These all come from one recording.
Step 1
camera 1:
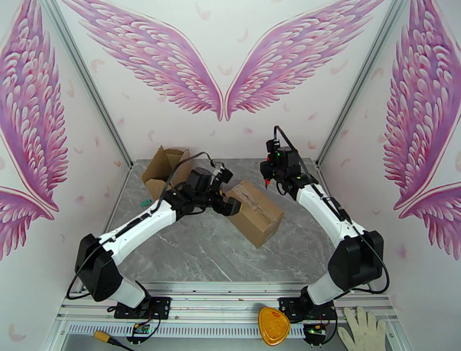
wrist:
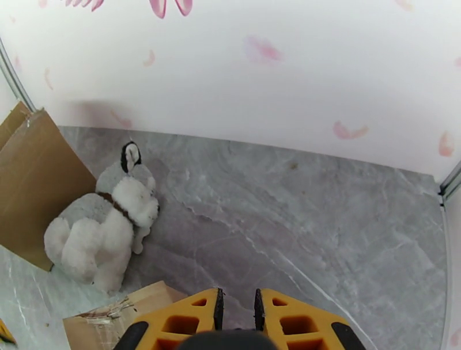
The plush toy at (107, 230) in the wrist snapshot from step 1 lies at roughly 29.6 cm from the camera.
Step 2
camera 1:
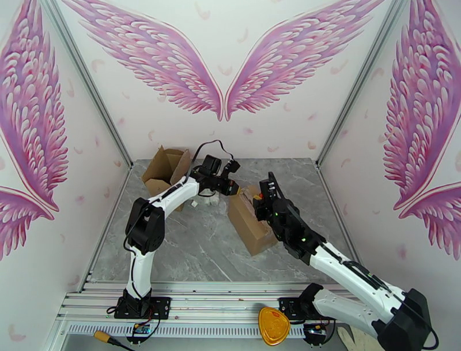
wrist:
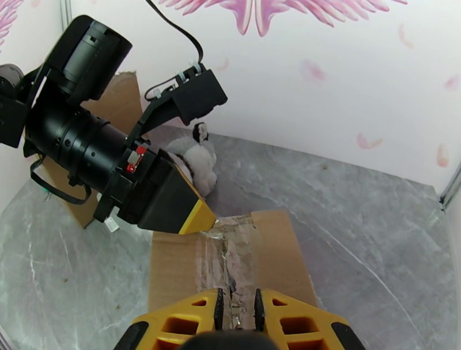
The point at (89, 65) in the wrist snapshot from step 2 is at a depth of 14.1 cm.
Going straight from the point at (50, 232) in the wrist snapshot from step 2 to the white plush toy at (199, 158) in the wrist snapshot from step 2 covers 35.6 cm.
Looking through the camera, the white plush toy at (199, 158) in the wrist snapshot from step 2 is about 42.3 cm away.
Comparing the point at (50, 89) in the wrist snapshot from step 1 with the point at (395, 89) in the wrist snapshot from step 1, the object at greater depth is the point at (50, 89) in the wrist snapshot from step 1.
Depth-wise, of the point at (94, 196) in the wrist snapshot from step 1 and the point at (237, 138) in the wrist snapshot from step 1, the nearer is the point at (94, 196) in the wrist snapshot from step 1.
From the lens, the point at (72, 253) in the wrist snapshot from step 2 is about 34.7 cm away.
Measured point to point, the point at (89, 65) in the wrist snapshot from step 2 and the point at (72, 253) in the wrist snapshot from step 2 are 36.0 cm apart.
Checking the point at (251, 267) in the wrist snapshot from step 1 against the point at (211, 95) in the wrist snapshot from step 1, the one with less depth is the point at (251, 267) in the wrist snapshot from step 1.
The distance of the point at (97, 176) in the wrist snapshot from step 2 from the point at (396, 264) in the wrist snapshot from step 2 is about 46.5 cm.
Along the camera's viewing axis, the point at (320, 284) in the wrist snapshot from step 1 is 32.1 cm out.
